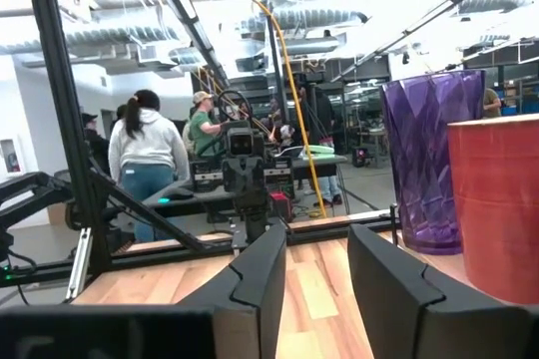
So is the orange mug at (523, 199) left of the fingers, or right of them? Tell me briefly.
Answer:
Right.
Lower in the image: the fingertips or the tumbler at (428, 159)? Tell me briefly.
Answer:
In the image, the fingertips appear lower than the tumbler at (428, 159).
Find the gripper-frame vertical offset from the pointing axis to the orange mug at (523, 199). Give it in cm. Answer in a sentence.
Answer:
Move 2.3 centimeters down.
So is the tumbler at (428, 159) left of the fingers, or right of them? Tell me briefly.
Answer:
Right.
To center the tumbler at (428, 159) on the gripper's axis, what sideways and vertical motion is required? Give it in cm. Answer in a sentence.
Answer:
Move the gripper 11.0 centimeters right and 2.6 centimeters down.
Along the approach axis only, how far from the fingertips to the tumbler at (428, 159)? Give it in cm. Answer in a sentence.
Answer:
That'd be 18.0 centimeters.
